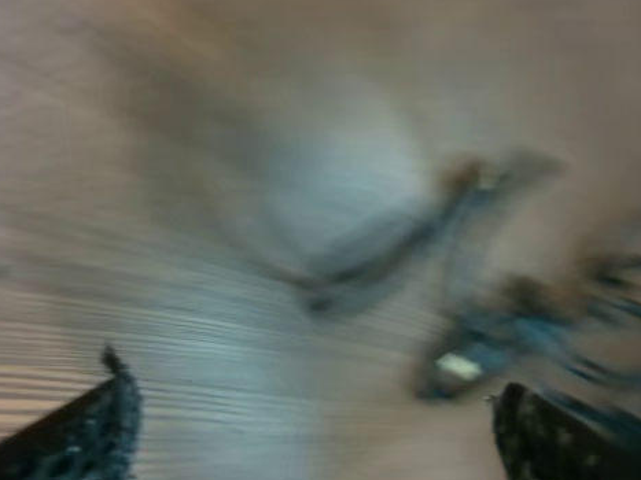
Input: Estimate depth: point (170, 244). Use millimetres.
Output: around 158 mm
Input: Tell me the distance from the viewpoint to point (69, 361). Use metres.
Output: around 0.164 m
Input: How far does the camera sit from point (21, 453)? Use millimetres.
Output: around 61 mm
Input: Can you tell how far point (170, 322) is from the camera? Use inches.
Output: around 7.0 in
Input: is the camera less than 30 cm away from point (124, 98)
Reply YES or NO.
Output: YES
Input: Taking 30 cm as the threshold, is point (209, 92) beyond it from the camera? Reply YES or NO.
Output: NO
